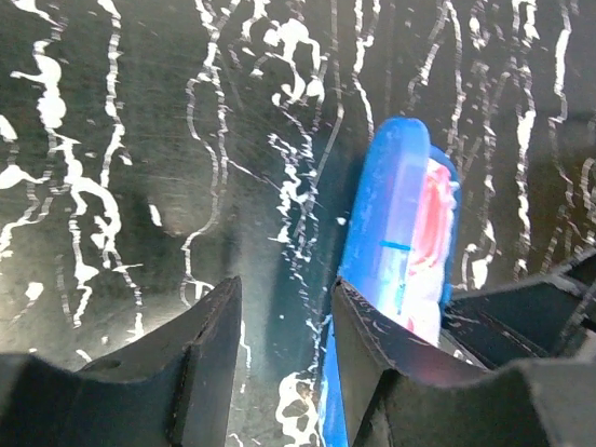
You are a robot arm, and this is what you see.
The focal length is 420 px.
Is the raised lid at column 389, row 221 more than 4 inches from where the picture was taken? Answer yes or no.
yes
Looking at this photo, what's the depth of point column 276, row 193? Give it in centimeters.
22.3 centimeters from the camera.
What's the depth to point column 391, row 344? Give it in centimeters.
It's 8.8 centimeters away.
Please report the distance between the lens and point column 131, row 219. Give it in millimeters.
191 millimeters.
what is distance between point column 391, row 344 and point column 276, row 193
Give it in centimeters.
Roughly 14.4 centimeters.
